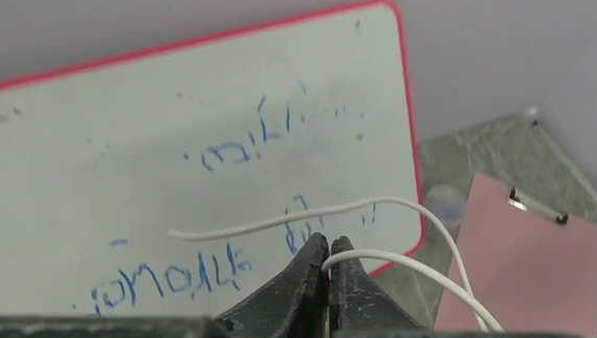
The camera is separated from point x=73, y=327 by 3.6 cm.
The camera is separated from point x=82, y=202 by 36.7 cm.
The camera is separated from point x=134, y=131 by 37.1 cm.
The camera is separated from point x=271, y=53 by 40.5 cm.
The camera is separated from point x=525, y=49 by 63.1 cm.
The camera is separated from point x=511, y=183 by 68.5 cm.
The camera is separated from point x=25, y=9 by 32.3 cm.
